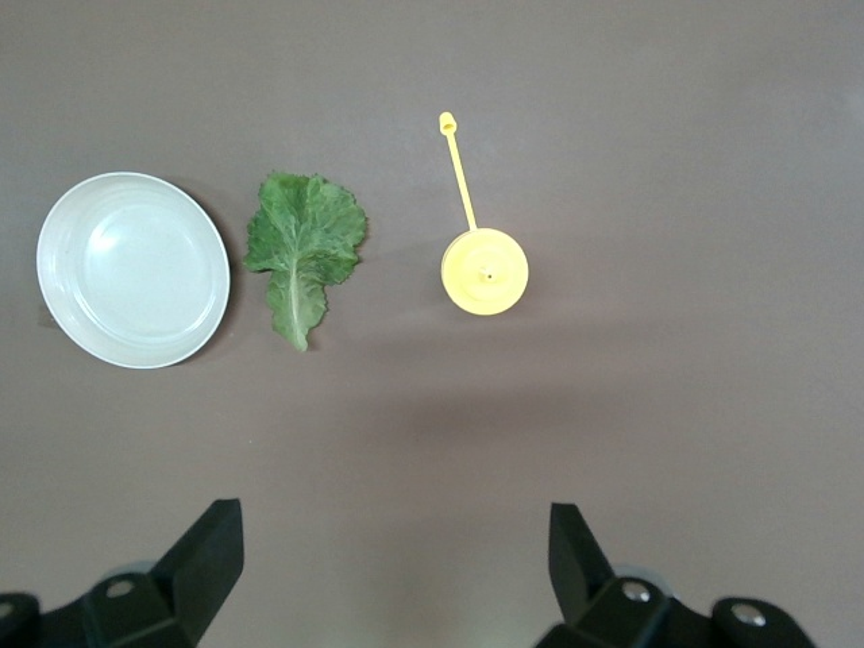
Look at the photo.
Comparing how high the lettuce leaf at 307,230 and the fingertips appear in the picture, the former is higher.
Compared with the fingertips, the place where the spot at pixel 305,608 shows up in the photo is lower.
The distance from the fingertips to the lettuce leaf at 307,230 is 40.6 centimetres.
